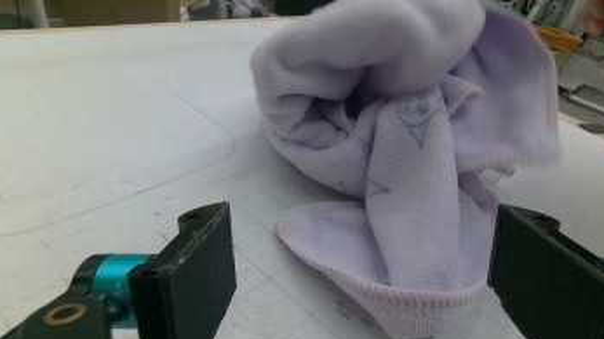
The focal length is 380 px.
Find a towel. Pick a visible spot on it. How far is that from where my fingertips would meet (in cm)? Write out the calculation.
Where the fingertips would meet: at (357, 233), depth: about 11.4 cm
Towel: at (406, 84), depth: about 18.0 cm
Forward = object depth - fingertip depth = 18.0 - 11.4 = 6.6 cm
Right of the fingertips: about 2.9 cm
Down from the fingertips: about -6.7 cm
Distance = sqrt(forward^2 + right^2 + down^2) = sqrt(6.6^2 + 2.9^2 + (-6.7)^2) = 9.8 cm
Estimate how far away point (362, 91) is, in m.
0.197
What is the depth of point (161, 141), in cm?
22.1
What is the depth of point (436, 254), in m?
0.154
